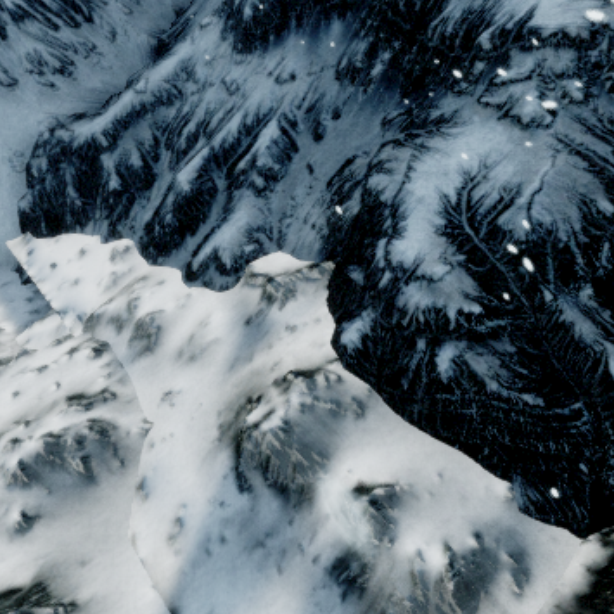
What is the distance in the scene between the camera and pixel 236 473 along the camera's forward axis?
6.24 m

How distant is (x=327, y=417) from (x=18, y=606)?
11.7 feet

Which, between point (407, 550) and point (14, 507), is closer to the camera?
point (407, 550)

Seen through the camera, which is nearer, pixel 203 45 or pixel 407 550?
pixel 407 550

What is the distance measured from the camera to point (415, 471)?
5.37m

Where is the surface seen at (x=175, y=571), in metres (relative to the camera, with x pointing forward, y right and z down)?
(6.16, -1.30, 2.61)

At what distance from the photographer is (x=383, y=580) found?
5.01 metres

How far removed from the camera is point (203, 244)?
8681 millimetres

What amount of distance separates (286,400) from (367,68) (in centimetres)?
498

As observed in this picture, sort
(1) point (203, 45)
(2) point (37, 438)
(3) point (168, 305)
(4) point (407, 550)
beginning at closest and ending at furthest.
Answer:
(4) point (407, 550) < (2) point (37, 438) < (3) point (168, 305) < (1) point (203, 45)

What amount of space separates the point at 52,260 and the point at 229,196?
4.27m

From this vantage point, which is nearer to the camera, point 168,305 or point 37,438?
point 37,438

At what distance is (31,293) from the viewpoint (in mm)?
11386

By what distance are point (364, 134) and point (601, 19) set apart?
3.28m

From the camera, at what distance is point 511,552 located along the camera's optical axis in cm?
493

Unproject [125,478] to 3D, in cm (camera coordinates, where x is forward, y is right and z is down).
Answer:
(708, -213, 196)

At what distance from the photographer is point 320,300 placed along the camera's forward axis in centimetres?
696

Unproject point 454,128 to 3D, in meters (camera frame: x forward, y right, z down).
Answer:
(6.02, 1.69, -2.06)

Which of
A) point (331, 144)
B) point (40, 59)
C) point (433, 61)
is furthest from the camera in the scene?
point (40, 59)

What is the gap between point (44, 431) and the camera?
749 centimetres

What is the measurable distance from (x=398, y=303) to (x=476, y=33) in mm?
3532

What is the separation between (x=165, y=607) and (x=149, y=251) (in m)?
5.54

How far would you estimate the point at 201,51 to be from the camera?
10757mm
